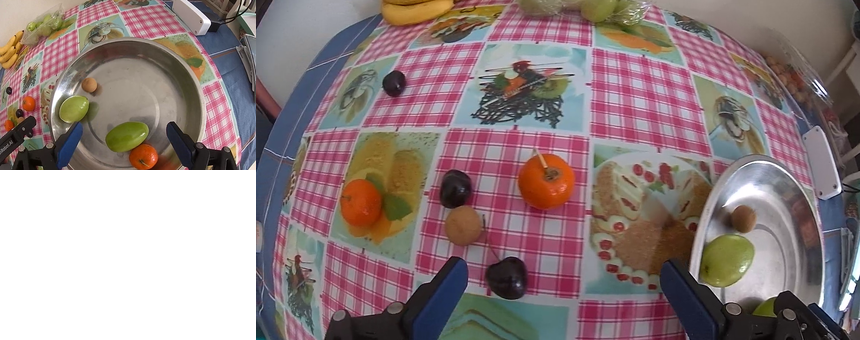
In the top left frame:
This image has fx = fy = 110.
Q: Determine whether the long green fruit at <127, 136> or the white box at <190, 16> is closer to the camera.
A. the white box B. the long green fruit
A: B
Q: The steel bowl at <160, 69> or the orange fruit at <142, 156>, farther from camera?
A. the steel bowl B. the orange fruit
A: A
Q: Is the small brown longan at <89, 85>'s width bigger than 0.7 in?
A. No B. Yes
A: B
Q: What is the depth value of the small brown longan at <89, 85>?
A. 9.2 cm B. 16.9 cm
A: B
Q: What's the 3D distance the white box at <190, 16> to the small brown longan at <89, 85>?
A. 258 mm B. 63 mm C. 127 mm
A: A
